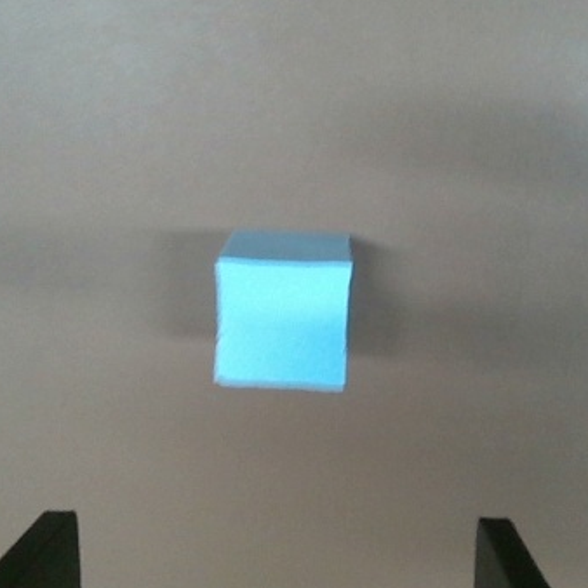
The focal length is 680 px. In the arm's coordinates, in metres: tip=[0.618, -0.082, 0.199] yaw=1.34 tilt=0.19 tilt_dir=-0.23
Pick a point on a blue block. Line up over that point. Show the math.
Blue block: pixel (282, 312)
Spot straight below the gripper: (296, 354)
Error right in the picture ≈ -0.005 m
Error up in the picture ≈ 0.020 m
Picture right, in the arm's axes = (cos(yaw), sin(yaw)) = (cos(1.34), sin(1.34)) = (0.229, 0.973)
Picture up, in the arm's axes = (-sin(yaw), cos(yaw)) = (-0.973, 0.229)
Move = error right × picture right + error up × picture up = -0.005 × (0.229, 0.973) + 0.020 × (-0.973, 0.229) = (-0.021, 0.000) m
Target = tip + move = (0.618, -0.082) + (-0.021, 0.000) = (0.597, -0.082) m
Distance to move = √((-0.021)² + 0.000²) = 0.021 m
Lined up before the move (within 0.02 m)? 0.021 ≥ 0.02, so no
